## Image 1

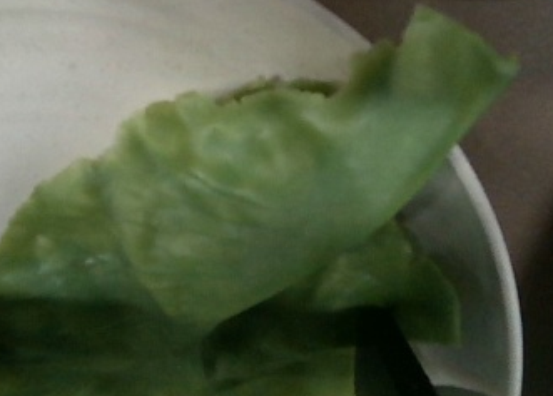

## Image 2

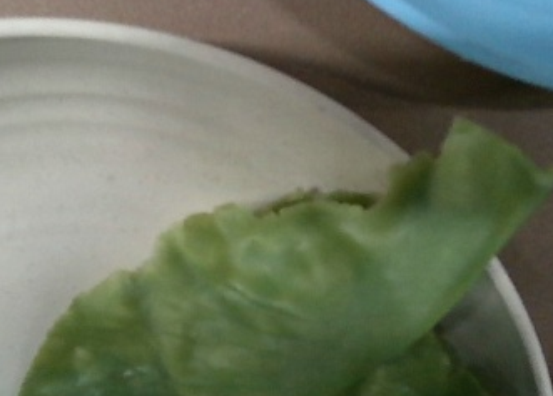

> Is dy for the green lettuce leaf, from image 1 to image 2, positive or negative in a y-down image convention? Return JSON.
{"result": "positive"}
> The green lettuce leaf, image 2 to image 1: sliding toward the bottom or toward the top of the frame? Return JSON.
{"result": "toward the top"}
